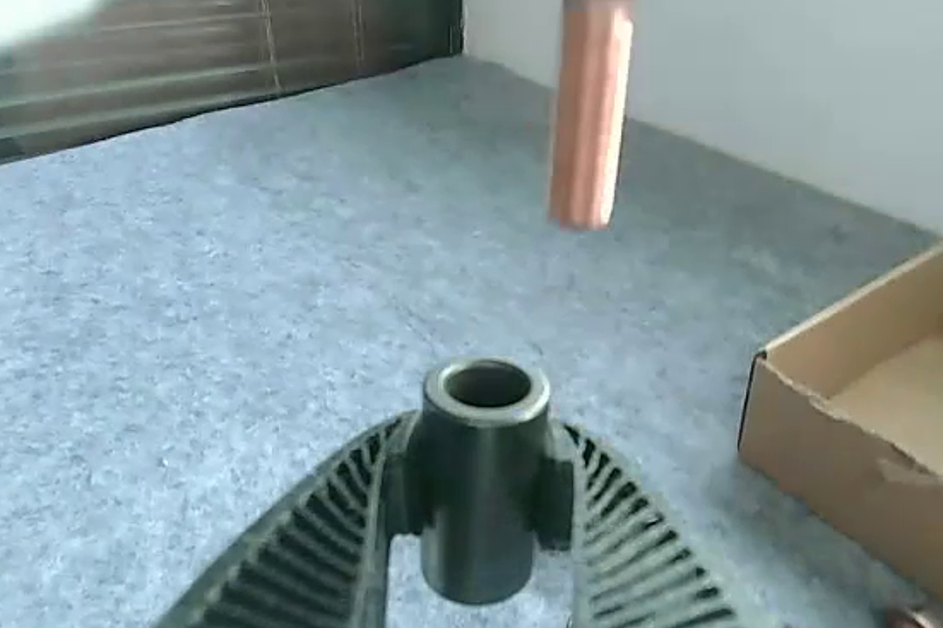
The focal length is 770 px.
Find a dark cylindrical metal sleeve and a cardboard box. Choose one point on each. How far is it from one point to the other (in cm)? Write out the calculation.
Dark cylindrical metal sleeve: pixel (483, 413), depth ≈ 10.8 cm
Cardboard box: pixel (899, 413), depth ≈ 33.2 cm
Difference in the image plane ≈ 17.0 cm
Depth difference = 33.2 - 10.8 = 22.4 cm
Distance = √(difference in the image plane² + depth difference²) = √(17.0² + 22.4²) = 28.1 cm
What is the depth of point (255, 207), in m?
0.504
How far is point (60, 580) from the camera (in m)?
0.261
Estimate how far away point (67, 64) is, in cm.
61.4
